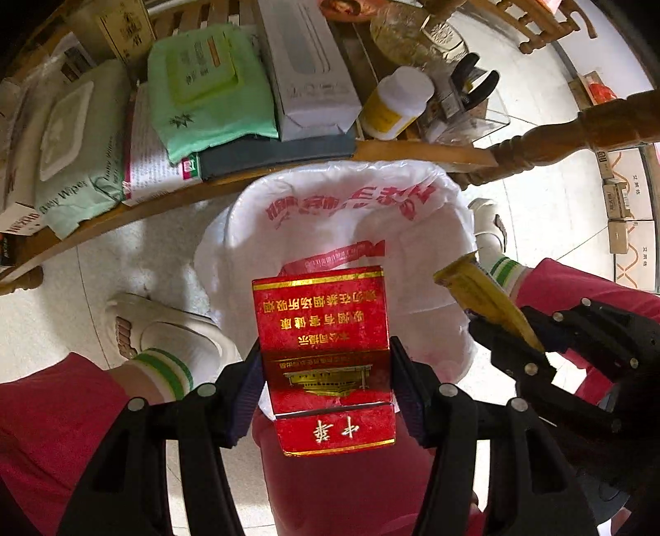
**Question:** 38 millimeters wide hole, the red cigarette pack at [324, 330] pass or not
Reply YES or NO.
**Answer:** NO

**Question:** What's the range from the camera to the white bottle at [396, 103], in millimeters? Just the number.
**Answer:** 174

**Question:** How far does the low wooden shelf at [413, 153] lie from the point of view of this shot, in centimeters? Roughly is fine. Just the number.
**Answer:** 25

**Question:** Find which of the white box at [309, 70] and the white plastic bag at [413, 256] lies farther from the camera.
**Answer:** white plastic bag

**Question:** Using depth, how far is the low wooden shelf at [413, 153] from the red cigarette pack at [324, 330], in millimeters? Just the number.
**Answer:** 244

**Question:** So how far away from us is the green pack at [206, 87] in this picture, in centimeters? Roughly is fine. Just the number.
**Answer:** 14

